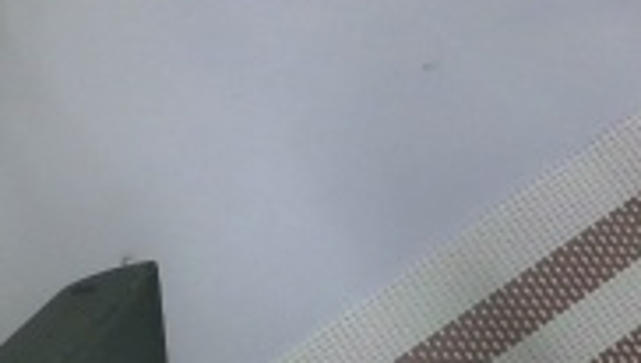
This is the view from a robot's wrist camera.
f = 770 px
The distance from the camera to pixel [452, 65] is 0.174 metres.
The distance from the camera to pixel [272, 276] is 0.167 metres.
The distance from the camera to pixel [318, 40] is 0.179 metres.
